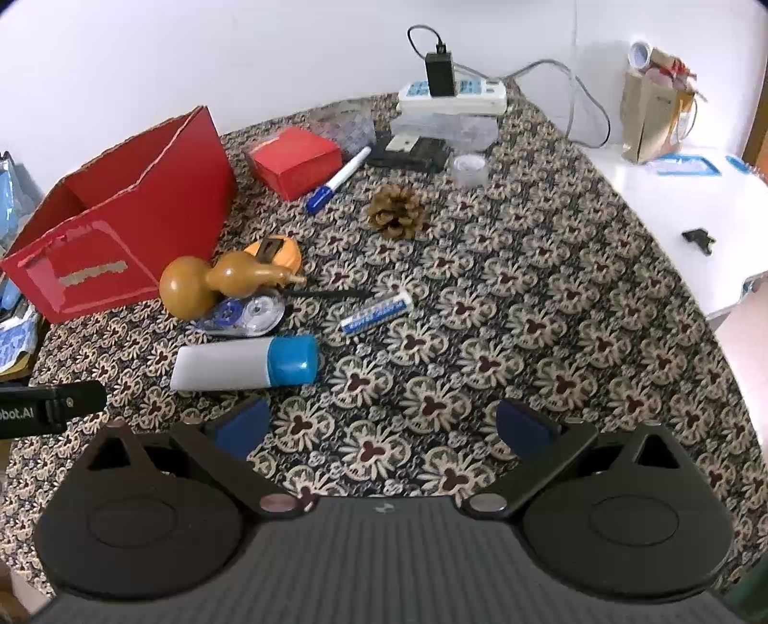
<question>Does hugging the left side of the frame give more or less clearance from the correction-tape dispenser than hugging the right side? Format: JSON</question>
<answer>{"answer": "less"}</answer>
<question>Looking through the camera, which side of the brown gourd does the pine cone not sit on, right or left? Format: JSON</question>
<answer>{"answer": "left"}</answer>
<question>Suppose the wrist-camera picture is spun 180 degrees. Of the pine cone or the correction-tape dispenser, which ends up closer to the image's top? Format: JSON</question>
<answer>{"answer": "the correction-tape dispenser"}</answer>
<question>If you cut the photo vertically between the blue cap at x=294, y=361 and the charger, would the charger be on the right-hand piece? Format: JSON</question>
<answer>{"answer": "yes"}</answer>
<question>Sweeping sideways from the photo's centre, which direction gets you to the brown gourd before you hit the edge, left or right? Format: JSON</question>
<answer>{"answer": "left"}</answer>
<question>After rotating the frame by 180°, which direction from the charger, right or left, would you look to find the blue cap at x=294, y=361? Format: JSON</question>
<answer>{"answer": "right"}</answer>
